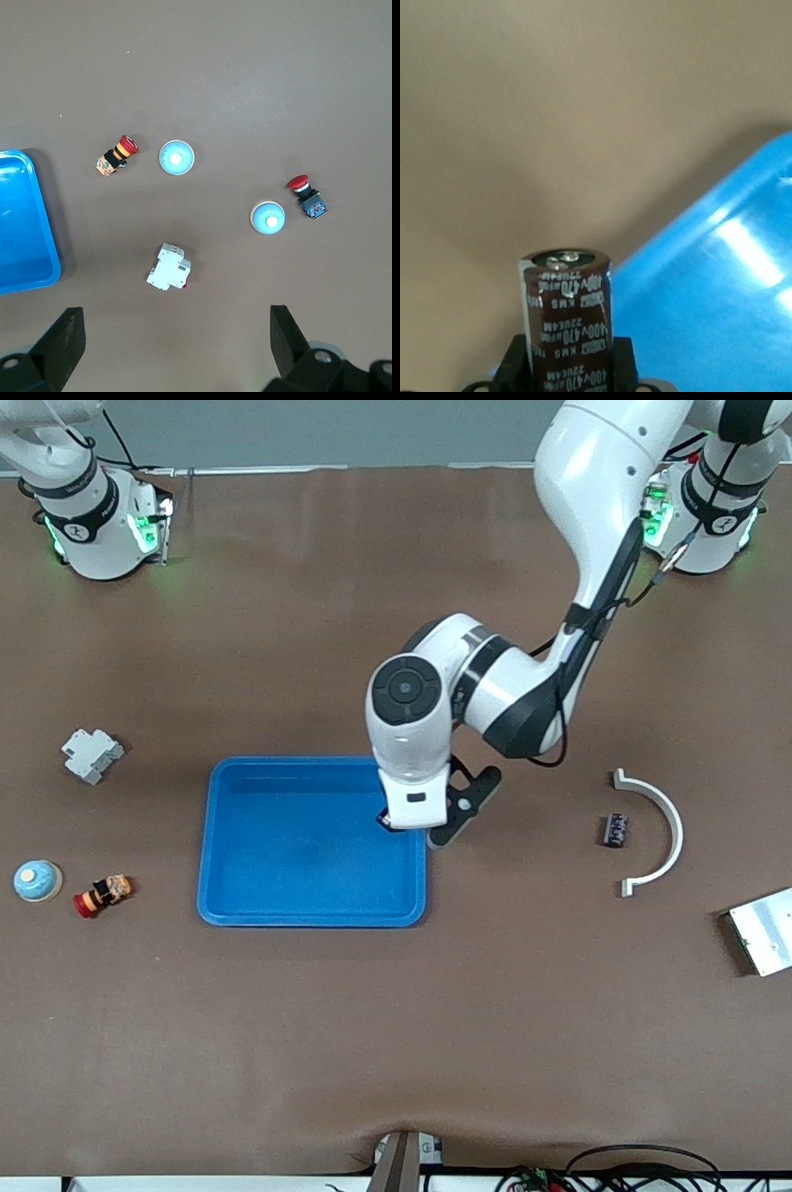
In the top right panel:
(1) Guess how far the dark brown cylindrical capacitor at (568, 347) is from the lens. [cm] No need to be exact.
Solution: 12 cm
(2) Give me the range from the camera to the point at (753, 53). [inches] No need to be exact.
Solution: 9 in
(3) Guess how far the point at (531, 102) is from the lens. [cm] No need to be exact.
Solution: 23 cm
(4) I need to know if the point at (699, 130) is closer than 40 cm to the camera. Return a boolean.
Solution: true
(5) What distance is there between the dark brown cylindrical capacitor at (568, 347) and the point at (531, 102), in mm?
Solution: 147 mm
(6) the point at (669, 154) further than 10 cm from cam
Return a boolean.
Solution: true
